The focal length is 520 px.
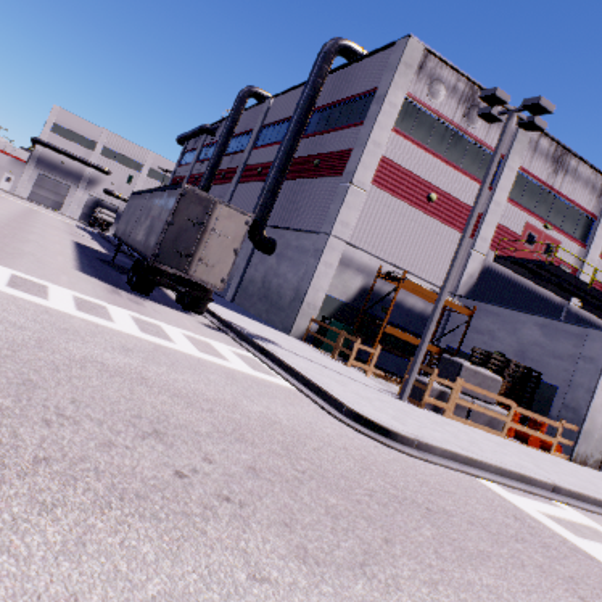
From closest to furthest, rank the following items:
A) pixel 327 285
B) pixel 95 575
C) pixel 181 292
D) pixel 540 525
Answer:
pixel 95 575
pixel 540 525
pixel 181 292
pixel 327 285

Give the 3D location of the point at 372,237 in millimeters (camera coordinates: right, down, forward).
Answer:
(3305, -3132, 24545)

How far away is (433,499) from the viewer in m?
8.04

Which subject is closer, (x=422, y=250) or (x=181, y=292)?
(x=181, y=292)

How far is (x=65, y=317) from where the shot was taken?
29.7 ft

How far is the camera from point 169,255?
53.3 ft

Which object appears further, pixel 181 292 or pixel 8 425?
pixel 181 292

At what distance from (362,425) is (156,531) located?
7.38 m

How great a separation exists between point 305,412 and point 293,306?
1384 cm

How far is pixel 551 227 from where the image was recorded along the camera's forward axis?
2940 centimetres

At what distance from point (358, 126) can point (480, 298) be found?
439 inches

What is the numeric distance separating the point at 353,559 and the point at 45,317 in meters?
6.26

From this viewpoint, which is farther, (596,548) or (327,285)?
(327,285)

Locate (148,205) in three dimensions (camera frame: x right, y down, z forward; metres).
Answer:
(-6.55, -4.17, 21.24)

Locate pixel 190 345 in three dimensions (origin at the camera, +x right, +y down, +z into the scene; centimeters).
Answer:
(-257, 96, 1187)

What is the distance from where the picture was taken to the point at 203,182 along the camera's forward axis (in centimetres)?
3899

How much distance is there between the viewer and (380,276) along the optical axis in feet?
81.6

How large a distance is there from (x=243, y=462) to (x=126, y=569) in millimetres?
2747

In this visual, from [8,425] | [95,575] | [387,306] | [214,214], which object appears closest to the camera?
[95,575]

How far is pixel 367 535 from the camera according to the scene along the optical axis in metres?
5.58

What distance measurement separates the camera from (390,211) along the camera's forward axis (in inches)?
973

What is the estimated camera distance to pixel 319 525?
207 inches

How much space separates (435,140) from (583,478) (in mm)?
15744
